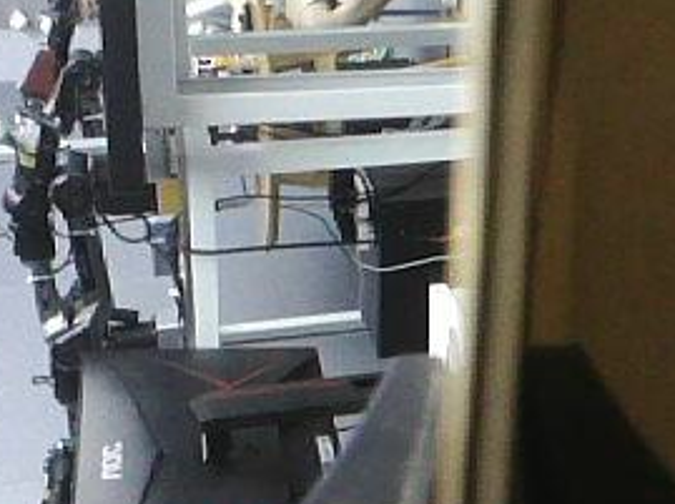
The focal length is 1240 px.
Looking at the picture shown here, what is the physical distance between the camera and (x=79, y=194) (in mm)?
1945

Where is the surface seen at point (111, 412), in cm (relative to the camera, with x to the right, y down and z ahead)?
(-31.6, 22.4, 185.3)

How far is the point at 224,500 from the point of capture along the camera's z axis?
5.555 feet

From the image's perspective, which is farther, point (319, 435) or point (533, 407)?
point (319, 435)

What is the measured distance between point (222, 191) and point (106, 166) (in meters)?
0.269

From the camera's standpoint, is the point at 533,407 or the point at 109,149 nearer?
the point at 533,407

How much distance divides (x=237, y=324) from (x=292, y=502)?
0.820m

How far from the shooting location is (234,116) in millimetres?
1791

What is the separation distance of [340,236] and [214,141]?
1.746 ft

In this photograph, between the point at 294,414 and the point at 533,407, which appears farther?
the point at 294,414

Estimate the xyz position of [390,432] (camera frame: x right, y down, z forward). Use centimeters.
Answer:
(0.4, 1.4, 10.1)

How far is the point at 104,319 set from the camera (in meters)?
2.097

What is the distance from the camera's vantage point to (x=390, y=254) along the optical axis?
7.258 ft

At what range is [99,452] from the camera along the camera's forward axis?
1794 millimetres

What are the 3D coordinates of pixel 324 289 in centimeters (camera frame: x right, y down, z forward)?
(-2.3, 7.3, 247.3)

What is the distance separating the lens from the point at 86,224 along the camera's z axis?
6.484 ft

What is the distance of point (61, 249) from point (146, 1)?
0.495m

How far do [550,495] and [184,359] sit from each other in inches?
72.72

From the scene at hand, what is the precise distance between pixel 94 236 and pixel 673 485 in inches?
77.37

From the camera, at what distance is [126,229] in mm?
2107

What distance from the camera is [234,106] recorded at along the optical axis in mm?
1781
